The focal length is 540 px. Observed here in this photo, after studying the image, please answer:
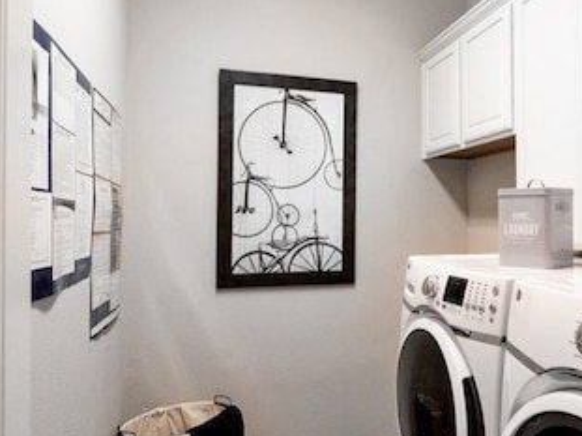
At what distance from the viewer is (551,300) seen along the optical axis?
101 centimetres

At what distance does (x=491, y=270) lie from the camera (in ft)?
4.68

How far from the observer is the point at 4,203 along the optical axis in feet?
2.67

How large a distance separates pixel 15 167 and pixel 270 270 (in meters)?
2.02

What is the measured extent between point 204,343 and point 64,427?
1133 mm

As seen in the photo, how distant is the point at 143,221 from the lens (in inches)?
108

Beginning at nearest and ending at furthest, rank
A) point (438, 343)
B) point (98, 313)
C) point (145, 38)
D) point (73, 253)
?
1. point (438, 343)
2. point (73, 253)
3. point (98, 313)
4. point (145, 38)

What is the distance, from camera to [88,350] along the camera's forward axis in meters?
1.97

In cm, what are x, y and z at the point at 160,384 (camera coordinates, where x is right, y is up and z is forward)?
(-57, -76, 276)

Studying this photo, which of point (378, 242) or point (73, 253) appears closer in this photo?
point (73, 253)

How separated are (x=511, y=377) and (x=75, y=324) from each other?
4.12ft

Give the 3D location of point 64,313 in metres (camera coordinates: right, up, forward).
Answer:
(-0.58, -0.25, 1.65)

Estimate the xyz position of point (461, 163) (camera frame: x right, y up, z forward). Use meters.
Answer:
(0.98, 0.31, 2.98)

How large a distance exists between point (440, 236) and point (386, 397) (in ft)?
2.99

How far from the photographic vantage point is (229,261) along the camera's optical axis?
2796mm

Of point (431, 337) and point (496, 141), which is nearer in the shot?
point (431, 337)

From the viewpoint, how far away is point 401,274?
2923mm

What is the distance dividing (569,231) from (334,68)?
1709 mm

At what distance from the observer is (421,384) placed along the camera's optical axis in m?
1.66

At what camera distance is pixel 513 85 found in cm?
200

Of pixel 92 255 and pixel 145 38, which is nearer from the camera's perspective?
pixel 92 255

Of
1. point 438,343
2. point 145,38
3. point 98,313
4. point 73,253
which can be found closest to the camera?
point 438,343

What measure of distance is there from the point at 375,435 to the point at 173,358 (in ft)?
3.62
